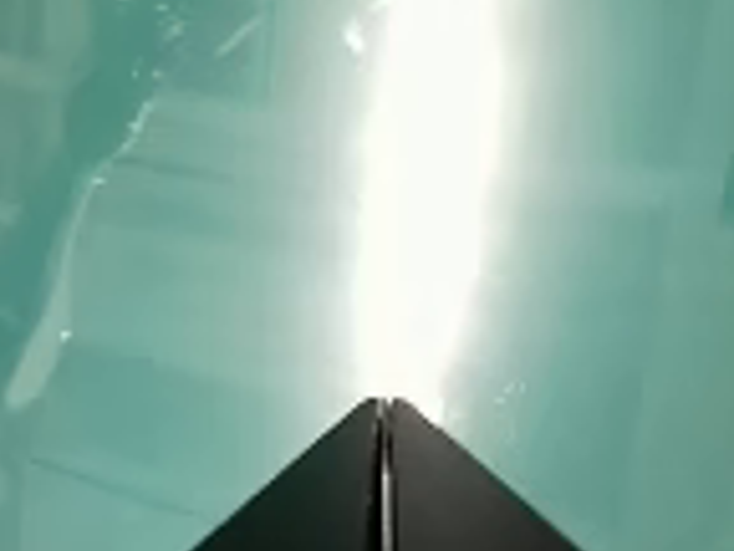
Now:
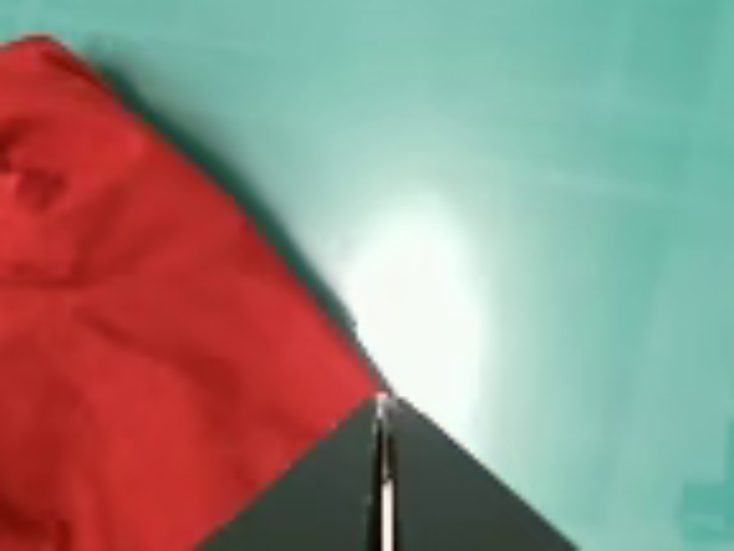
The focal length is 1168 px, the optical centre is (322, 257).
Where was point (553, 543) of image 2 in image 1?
on the gripper
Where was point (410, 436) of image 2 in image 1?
on the gripper
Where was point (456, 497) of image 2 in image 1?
on the gripper
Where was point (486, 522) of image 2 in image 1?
on the gripper
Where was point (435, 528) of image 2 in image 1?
on the gripper
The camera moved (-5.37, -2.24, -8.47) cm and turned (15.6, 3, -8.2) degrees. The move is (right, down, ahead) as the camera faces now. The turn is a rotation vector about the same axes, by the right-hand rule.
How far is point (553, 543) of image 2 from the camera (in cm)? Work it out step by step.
Same point in image 1: it moves with the camera, so can't triangulate
Depth ≈ 12.2 cm
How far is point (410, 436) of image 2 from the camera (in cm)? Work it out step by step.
Same point in image 1: it moves with the camera, so can't triangulate
Depth ≈ 15.3 cm
